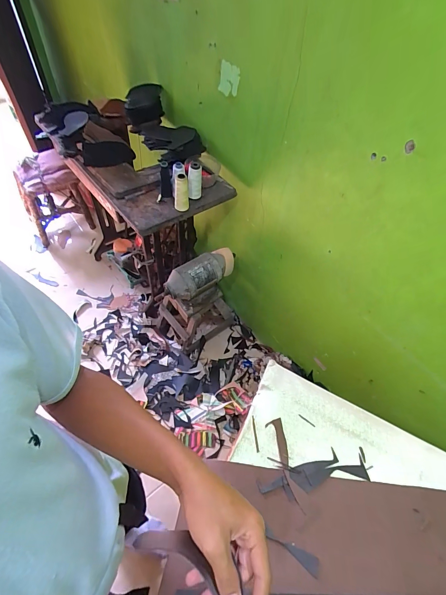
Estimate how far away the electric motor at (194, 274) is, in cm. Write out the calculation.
Endpoints: (164, 293), (234, 256)
Actual span ≈ 30.4 cm
Apparent span = sqrt((234 - 164)^2 + (293 - 256)^2) = 79 px
Focal length ≈ 300 px
Depth = focal length * actual span / apparent span = 300 * 30.4 / 79 = 115.4 cm
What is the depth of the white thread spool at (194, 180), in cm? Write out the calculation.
Endpoints: (194, 160), (194, 200)
Actual span ≈ 12.6 cm
Apparent span = 200 - 160 = 40 px
Depth = focal length * actual span / apparent span = 300 * 12.6 / 40 = 94.5 cm
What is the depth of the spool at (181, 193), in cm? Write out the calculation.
Endpoints: (182, 173), (182, 212)
Actual span ≈ 11.9 cm
Apparent span = 212 - 173 = 39 px
Depth = focal length * actual span / apparent span = 300 * 11.9 / 39 = 91.5 cm
